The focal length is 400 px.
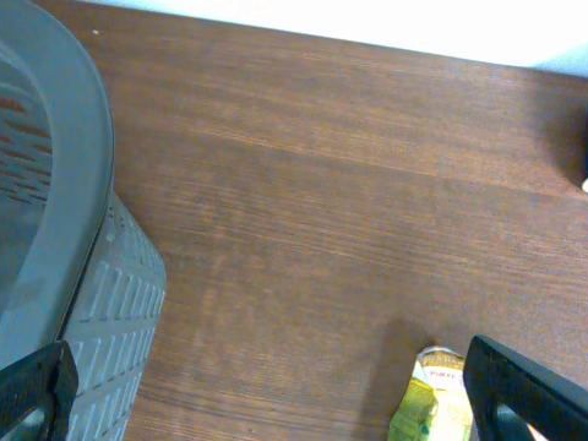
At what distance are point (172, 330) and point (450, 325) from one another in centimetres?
26.7

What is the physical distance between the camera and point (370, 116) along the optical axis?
1.450 ft

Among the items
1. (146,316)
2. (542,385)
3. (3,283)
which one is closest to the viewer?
(542,385)

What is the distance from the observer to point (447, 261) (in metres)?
0.404

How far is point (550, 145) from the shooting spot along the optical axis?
1.450 ft

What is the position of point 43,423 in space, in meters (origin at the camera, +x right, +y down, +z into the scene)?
(-0.053, 0.043, 0.081)

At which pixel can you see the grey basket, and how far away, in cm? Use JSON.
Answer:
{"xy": [3, 245], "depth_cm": 36.5}

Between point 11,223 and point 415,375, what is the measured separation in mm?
404

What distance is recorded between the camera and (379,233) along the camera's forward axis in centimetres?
40.9

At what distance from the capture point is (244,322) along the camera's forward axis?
380mm

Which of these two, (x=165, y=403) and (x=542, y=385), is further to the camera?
(x=165, y=403)

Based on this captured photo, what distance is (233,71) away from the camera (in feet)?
1.478

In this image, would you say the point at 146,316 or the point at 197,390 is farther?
the point at 197,390

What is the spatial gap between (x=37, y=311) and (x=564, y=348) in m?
0.441

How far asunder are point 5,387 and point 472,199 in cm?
42.9

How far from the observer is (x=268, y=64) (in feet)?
1.492

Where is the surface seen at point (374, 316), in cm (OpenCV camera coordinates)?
(7.7, 9.3, 38.7)

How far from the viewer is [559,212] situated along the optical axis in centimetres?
42.2
